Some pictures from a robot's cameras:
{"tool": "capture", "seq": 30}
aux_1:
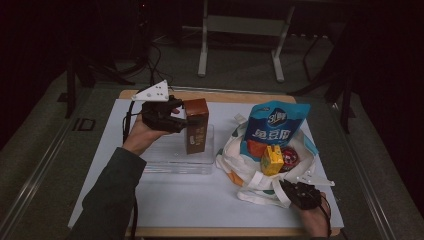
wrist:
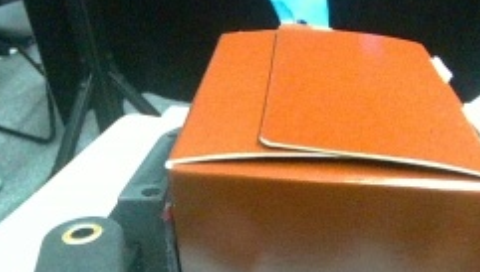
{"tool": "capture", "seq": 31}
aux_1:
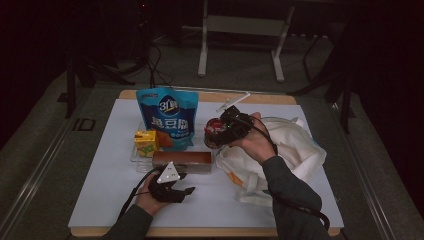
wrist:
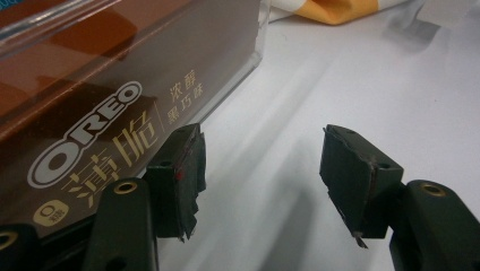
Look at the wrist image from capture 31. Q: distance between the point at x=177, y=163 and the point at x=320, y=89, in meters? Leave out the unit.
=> 0.1
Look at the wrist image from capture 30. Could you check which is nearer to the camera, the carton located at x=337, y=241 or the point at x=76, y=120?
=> carton located at x=337, y=241
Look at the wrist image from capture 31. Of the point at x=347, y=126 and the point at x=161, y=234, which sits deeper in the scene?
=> point at x=347, y=126
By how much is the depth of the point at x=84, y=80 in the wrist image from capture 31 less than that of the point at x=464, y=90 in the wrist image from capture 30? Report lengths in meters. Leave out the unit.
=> 1.1
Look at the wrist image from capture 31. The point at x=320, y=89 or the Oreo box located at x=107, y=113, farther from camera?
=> point at x=320, y=89
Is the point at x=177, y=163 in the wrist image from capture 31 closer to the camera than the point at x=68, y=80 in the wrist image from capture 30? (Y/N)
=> Y.
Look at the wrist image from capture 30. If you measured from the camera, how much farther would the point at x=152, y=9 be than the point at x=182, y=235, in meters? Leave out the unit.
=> 1.4
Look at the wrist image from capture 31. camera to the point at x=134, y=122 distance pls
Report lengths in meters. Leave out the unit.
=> 0.1
